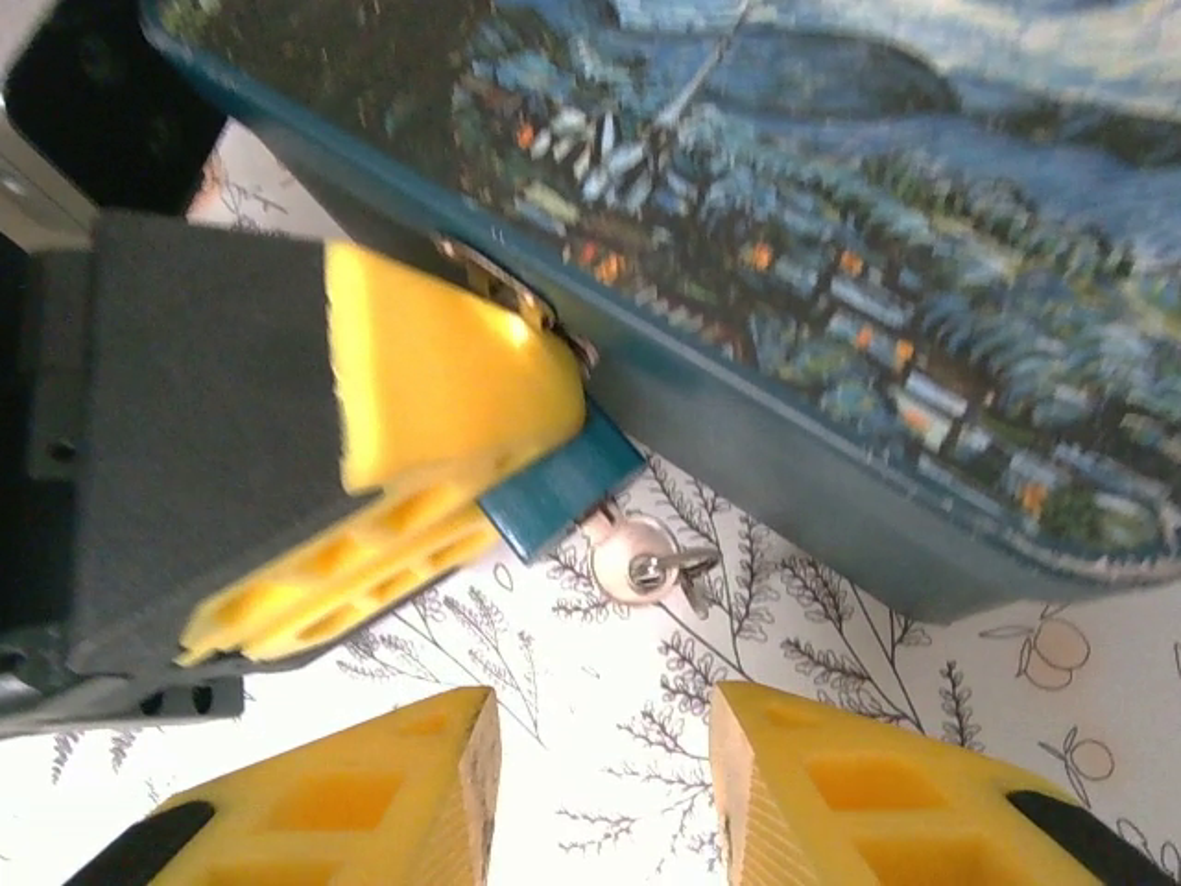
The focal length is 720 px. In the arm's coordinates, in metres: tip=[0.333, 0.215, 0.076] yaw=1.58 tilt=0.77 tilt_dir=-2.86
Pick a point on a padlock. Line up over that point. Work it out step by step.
Padlock: pixel (550, 502)
Going straight down, the gripper lands at: (676, 695)
Error right in the picture ≈ -0.008 m
Error up in the picture ≈ 0.029 m
Picture right, in the arm's axes = (cos(yaw), sin(yaw)) = (cos(1.58), sin(1.58)) = (-0.009, 1.000)
Picture up, in the arm's axes = (-sin(yaw), cos(yaw)) = (-1.000, -0.009)
Move = error right × picture right + error up × picture up = -0.008 × (-0.009, 1.000) + 0.029 × (-1.000, -0.009) = (-0.029, -0.008) m
Target = tip + move = (0.333, 0.215) + (-0.029, -0.008) = (0.304, 0.207) m
Length of the move = √((-0.029)² + (-0.008)²) = 0.030 m
Lined up to begin with (within 0.02 m)? 0.030 ≥ 0.02, so no
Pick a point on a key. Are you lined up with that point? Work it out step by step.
Key: pixel (646, 558)
Going straight down, the gripper lands at: (676, 695)
Error right in the picture ≈ -0.005 m
Error up in the picture ≈ 0.029 m
Picture right, in the arm's axes = (cos(yaw), sin(yaw)) = (cos(1.58), sin(1.58)) = (-0.009, 1.000)
Picture up, in the arm's axes = (-sin(yaw), cos(yaw)) = (-1.000, -0.009)
Move = error right × picture right + error up × picture up = -0.005 × (-0.009, 1.000) + 0.029 × (-1.000, -0.009) = (-0.029, -0.005) m
Target = tip + move = (0.333, 0.215) + (-0.029, -0.005) = (0.304, 0.210) m
Length of the move = √((-0.029)² + (-0.005)²) = 0.029 m
Lined up (within 0.02 m)? 0.029 ≥ 0.02, so no
